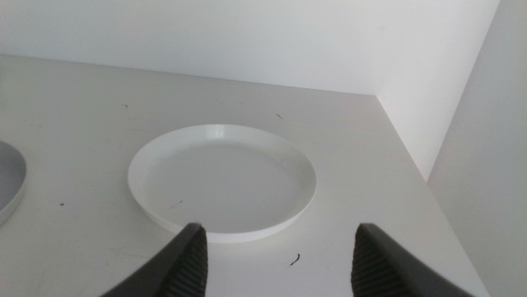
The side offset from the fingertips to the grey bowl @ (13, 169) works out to 25 centimetres left.
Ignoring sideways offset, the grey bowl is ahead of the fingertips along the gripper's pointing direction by 23 centimetres.
